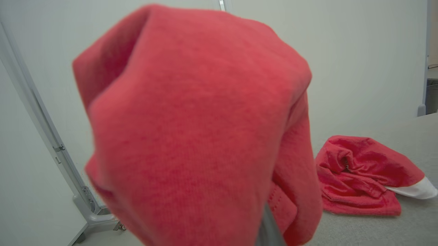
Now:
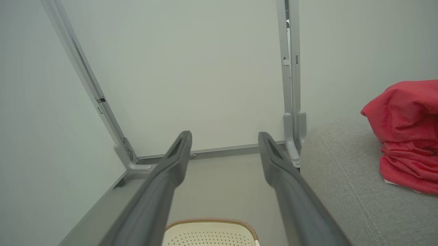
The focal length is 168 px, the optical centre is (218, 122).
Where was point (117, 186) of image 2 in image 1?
[76, 241]
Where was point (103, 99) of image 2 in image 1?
[62, 148]
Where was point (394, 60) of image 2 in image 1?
[324, 95]
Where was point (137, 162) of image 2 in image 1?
[99, 212]
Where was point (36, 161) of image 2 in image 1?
out of view
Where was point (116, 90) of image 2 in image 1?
[77, 137]
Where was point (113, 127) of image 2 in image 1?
[73, 176]
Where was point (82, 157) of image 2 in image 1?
[35, 213]
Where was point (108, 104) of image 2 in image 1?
[67, 152]
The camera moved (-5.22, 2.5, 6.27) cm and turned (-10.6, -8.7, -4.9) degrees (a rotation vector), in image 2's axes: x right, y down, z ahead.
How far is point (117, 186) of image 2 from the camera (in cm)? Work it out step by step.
Same point in image 1: (76, 241)
Lens distortion: too large to triangulate
Depth ≈ 98.8 cm
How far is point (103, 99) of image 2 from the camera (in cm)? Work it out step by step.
Same point in image 1: (62, 148)
Lens distortion: too large to triangulate
Depth ≈ 92.3 cm
